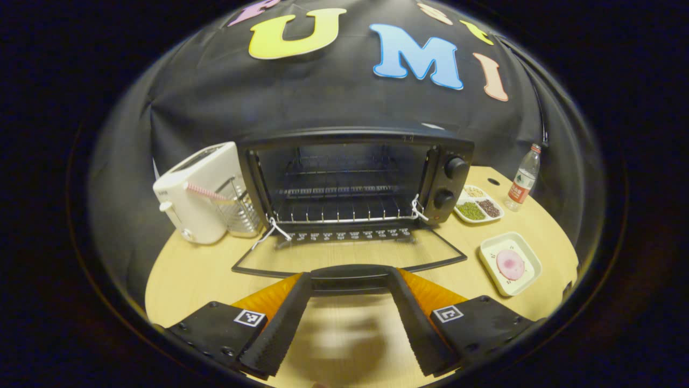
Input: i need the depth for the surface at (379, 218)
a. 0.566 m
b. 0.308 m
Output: b
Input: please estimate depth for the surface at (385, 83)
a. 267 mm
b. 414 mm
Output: b
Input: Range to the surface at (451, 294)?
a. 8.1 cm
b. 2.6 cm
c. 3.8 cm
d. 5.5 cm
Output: a
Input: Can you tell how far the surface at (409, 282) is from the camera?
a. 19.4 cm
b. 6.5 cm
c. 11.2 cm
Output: c
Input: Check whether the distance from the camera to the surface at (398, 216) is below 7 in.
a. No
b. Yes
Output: a
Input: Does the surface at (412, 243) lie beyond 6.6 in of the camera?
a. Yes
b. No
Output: a
